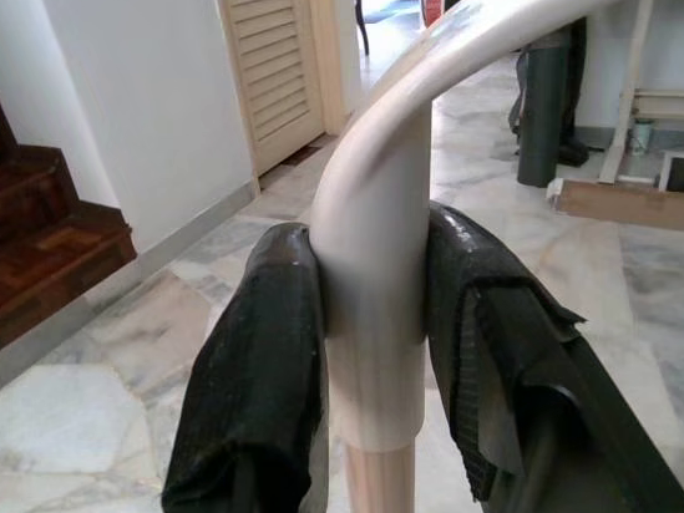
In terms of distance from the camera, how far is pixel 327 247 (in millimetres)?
82

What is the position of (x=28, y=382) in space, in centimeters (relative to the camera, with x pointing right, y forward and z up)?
(-70.9, 110.4, -28.5)

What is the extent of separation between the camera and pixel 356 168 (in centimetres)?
7.4

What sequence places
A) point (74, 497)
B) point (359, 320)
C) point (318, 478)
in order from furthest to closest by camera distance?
1. point (74, 497)
2. point (359, 320)
3. point (318, 478)

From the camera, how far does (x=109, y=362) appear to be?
113.1 cm

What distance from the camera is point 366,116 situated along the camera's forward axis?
0.237 feet

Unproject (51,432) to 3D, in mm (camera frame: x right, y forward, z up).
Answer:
(-582, 983, -353)

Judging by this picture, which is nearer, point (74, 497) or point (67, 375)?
point (74, 497)

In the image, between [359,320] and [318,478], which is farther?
[359,320]

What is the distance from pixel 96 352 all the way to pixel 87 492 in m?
0.371

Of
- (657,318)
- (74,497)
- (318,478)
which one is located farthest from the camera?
(657,318)

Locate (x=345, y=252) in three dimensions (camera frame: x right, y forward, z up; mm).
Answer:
(1, 81, 1)

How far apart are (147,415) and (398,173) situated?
3.470ft

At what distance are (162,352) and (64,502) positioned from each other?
14.00 inches

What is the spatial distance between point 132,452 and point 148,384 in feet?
0.540

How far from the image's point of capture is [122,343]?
1.183 m

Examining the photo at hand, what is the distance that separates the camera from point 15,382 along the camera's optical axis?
43.64 inches

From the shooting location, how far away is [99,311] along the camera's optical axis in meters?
1.285

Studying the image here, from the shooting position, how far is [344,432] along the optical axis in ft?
0.378

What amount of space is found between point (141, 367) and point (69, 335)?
0.861 ft

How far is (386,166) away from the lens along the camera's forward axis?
2.85 inches

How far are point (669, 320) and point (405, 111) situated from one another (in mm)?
1219

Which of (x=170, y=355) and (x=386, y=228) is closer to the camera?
(x=386, y=228)
